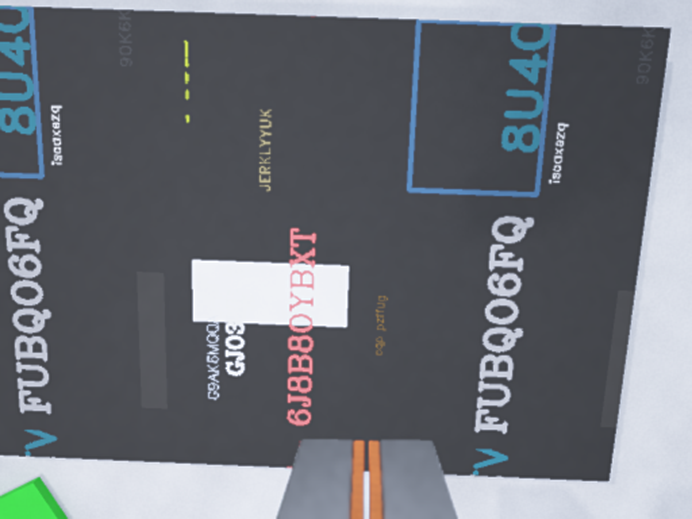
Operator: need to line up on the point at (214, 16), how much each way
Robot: Left 4.7 centimetres, up 9.7 centimetres.
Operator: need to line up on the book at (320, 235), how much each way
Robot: Left 1.5 centimetres, up 3.0 centimetres.
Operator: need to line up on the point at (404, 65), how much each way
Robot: Right 1.1 centimetres, up 8.3 centimetres.
